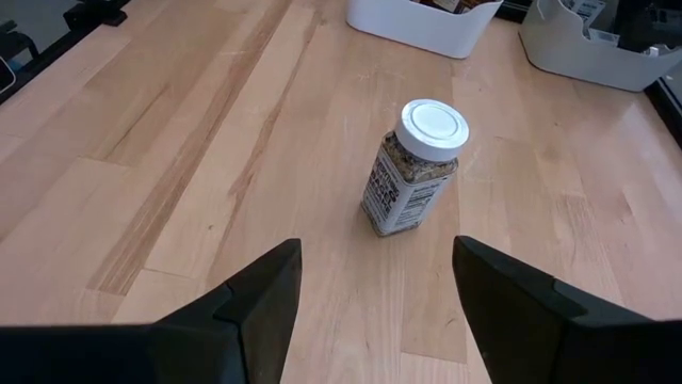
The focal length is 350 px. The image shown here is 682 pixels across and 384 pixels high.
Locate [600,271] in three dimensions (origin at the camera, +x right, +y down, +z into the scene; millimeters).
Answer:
(228, 68, 299)

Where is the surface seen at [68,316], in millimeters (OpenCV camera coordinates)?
(-170, 77, 212)

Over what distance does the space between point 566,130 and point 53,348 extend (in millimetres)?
496

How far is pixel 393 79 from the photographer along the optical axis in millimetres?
420

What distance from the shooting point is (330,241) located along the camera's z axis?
275mm

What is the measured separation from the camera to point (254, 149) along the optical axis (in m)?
0.317

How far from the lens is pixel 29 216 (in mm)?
246

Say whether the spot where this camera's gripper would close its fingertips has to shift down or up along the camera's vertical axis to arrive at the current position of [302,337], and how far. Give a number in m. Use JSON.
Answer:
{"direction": "down", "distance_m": 0.077}

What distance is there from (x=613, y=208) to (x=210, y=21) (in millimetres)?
506

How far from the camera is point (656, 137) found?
440mm

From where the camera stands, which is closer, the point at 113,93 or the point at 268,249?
the point at 268,249

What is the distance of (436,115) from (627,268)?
0.804 ft

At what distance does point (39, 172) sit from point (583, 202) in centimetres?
49.0

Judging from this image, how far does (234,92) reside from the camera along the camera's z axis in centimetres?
35.9

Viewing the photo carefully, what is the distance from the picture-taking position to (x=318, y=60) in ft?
1.368

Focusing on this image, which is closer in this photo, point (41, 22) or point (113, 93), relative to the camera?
point (113, 93)

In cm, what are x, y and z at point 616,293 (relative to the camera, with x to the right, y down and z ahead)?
(23.3, 8.5, 28.9)

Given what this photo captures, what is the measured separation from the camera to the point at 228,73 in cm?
37.6

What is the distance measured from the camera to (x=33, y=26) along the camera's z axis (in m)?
0.357

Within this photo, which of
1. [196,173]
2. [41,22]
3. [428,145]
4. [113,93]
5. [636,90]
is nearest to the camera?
[428,145]

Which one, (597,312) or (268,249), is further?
(268,249)

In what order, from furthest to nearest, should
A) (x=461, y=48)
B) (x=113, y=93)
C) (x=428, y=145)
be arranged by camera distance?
1. (x=461, y=48)
2. (x=113, y=93)
3. (x=428, y=145)

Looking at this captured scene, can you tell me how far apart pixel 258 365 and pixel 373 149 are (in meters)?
0.289

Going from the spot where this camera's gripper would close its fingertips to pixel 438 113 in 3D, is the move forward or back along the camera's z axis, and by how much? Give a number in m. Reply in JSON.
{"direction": "forward", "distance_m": 0.111}

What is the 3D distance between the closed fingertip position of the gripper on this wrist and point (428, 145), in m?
0.113

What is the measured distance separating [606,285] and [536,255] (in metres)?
0.063

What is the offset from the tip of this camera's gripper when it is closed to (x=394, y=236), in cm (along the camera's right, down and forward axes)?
(3.4, 1.7, 17.8)
